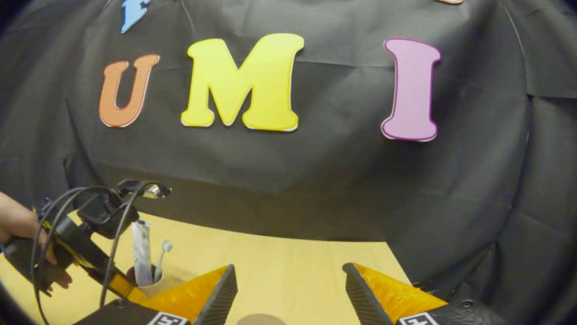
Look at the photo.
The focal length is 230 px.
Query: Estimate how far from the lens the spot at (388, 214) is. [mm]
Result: 576
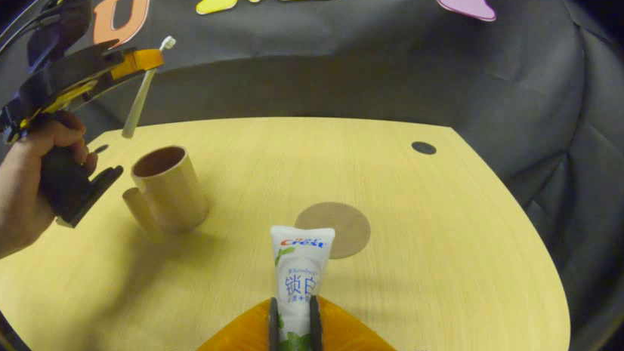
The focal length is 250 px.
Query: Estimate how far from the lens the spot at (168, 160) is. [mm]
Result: 272
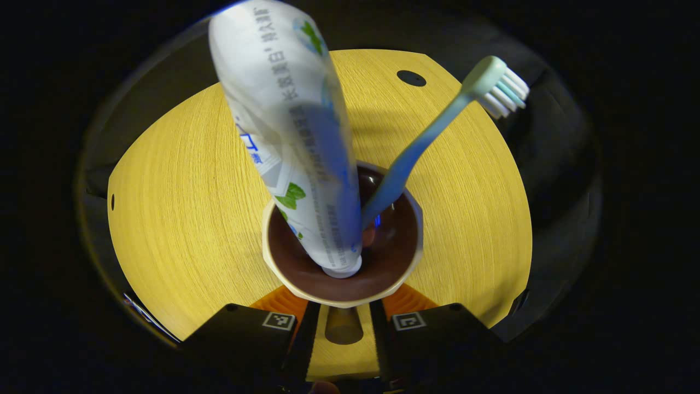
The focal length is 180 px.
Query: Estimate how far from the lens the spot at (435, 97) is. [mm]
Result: 196
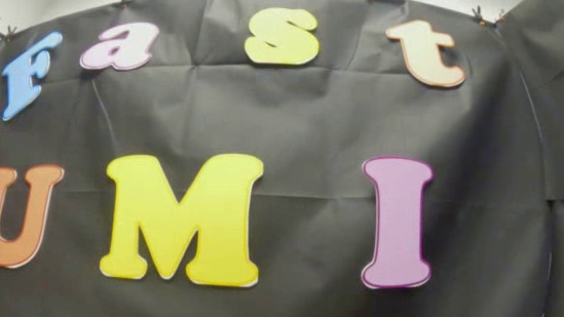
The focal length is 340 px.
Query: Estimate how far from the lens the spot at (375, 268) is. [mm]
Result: 619
